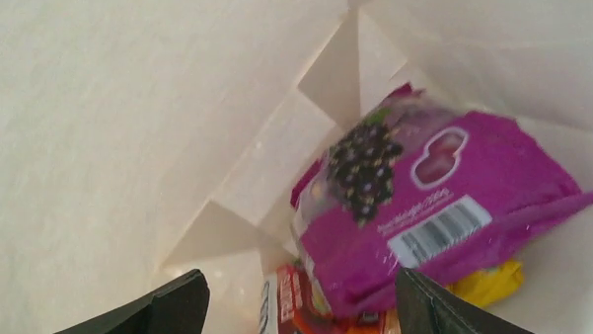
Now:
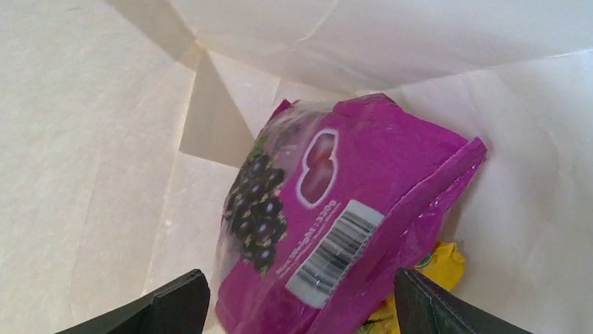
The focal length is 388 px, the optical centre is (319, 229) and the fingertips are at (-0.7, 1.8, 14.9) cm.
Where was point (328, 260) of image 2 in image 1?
[432, 235]
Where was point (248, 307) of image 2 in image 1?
[340, 246]
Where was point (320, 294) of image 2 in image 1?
[412, 259]
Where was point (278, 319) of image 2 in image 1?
[369, 266]
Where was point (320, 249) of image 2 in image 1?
[428, 224]
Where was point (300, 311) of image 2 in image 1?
[391, 266]
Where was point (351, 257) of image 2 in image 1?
[451, 240]
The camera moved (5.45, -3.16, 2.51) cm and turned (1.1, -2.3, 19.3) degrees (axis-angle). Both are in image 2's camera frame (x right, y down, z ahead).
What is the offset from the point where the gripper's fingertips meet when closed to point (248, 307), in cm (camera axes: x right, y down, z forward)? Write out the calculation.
Same point in image 1: (340, 246)
Lens distortion: small
Without the rotation = (340, 246) rotated by (-1.1, 2.3, -19.3) degrees = (361, 243)
Shift in x = 361 − 248 = 113 px
Pixels from centre = 361 − 319 = 42 px
Depth = (focal length × move right − pixels from centre × move ahead) ÷ shift = (388 × 5.45 − 42 × 2.51) ÷ 113 = (2114.6 − 105.42) ÷ 113 = 2009.18 ÷ 113 = 17.8 cm
Right of the camera = (x − centre x) × depth ÷ focal length = (248 − 319) × 17.8 ÷ 388 = -3.3 cm
Down from the camera = (y − centre y) × depth ÷ focal length = (307 − 229) × 17.8 ÷ 388 = 3.6 cm
From the fingertips = (right, down, depth) − fingertips = (-3.3, 3.6, 17.8) − (-0.7, 1.8, 14.9) = (-2.6, 1.8, 2.9) cm
Between the fingers? no
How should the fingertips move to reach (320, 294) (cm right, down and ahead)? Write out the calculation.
Same point in image 1: (412, 259)
Lens distortion: small
Without the rotation = (412, 259) rotated by (-1.1, 2.3, -19.3) degrees = (434, 231)
Shift in x = 434 − 320 = 114 px
Pixels from centre = 434 − 319 = 115 px
Depth = (focal length × move right − pixels from centre × move ahead) ÷ shift = (388 × 5.45 − 115 × 2.51) ÷ 114 = (2114.6 − 288.65) ÷ 114 = 1825.95 ÷ 114 = 16.0 cm
Right of the camera = (x − centre x) × depth ÷ focal length = (320 − 319) × 16.0 ÷ 388 = 0.0 cm
Down from the camera = (y − centre y) × depth ÷ focal length = (294 − 229) × 16.0 ÷ 388 = 2.7 cm
From the fingertips = (right, down, depth) − fingertips = (0.0, 2.7, 16.0) − (-0.7, 1.8, 14.9) = (0.7, 0.9, 1.1) cm
Between the fingers? maybe
